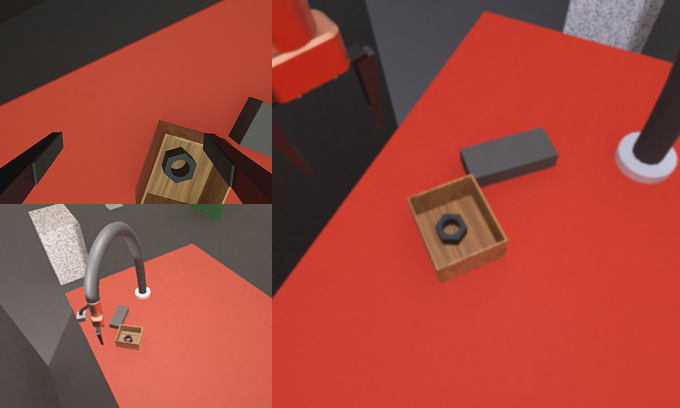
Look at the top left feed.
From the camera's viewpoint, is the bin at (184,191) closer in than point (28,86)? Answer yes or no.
yes

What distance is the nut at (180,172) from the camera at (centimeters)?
about 28.9 cm

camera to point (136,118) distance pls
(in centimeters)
about 28.5 cm

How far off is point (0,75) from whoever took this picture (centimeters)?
about 89.4 cm

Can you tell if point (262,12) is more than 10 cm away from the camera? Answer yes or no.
yes

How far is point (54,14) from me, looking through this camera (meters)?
about 0.851 m

